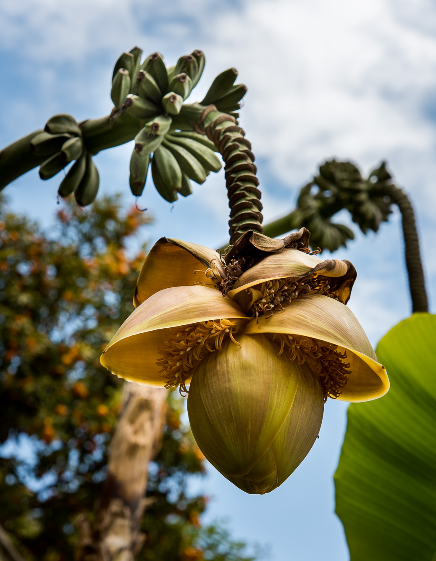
Out of the green banana near (198, 152) and the flower bud near (254, 412), the one further from the camera is the green banana.
The camera's distance to the bunch of green bananas near (146, 124) comes out to 0.97 m.
The camera is separated from the surface at (361, 420) by 1.21 m.
The camera's distance to the surface at (232, 445) comes out to 0.71 m.
The direct distance between the surface at (166, 246) and the surface at (361, 420) works out to 0.58 m.
Along the camera's viewing axis, the surface at (260, 275) is 0.72 m out.
The photo places the surface at (166, 246) at a depth of 0.80 m.
